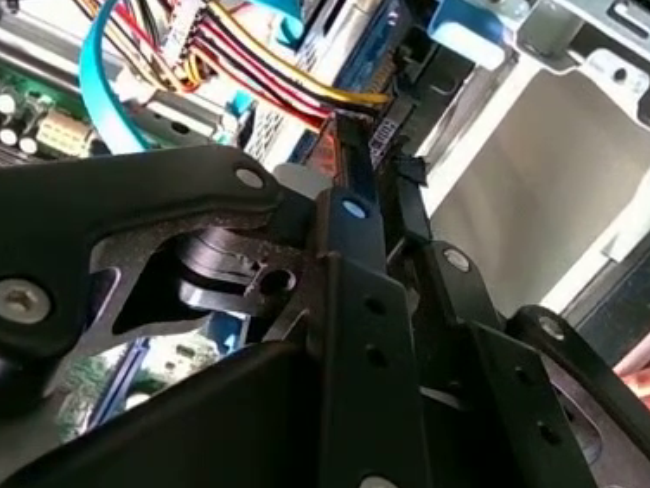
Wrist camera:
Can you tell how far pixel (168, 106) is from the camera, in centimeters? Roughly 31.3 centimeters
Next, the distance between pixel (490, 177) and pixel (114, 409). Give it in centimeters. Roughly 25.7 centimeters
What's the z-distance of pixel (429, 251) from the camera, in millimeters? Roughly 127 millimeters
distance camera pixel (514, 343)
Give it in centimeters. Roughly 10.2 centimeters
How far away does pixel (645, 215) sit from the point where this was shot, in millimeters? Roughly 165 millimeters
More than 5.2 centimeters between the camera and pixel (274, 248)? Yes
